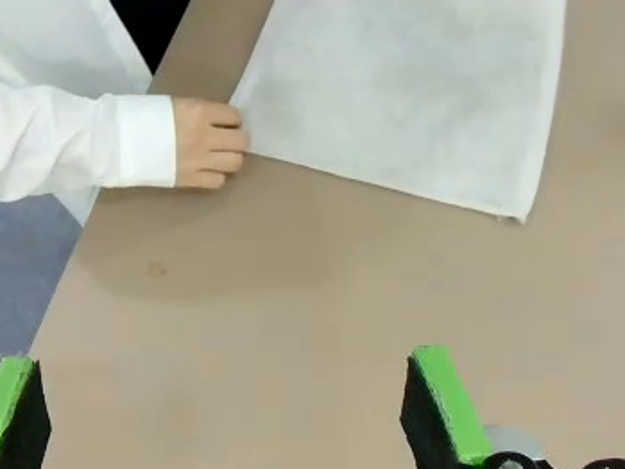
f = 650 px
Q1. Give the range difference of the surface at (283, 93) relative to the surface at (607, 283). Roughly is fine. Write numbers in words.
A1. Eleven centimetres.

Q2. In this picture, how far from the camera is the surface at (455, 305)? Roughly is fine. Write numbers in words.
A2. Sixty centimetres.

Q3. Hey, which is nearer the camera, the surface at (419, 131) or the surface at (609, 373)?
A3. The surface at (609, 373).

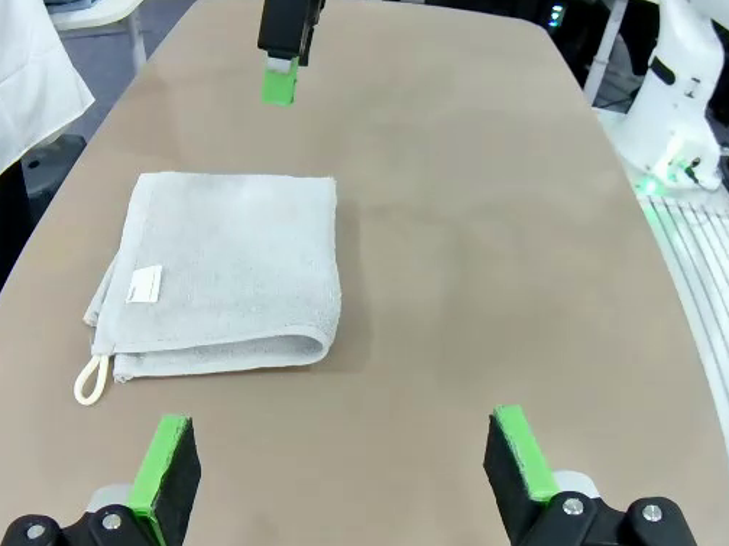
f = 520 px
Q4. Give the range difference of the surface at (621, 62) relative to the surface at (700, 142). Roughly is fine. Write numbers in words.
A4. One hundred fifty-five centimetres.

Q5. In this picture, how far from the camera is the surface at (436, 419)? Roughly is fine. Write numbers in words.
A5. Thirty-four centimetres.

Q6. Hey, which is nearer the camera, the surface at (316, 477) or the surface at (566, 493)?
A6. The surface at (566, 493).

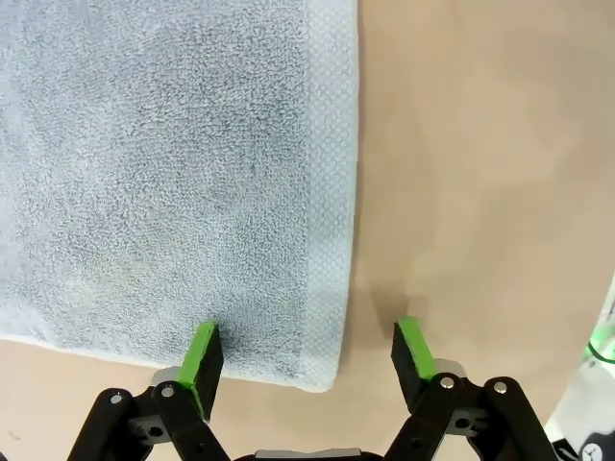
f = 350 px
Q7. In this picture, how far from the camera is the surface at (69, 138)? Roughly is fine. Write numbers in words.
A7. Twelve centimetres.

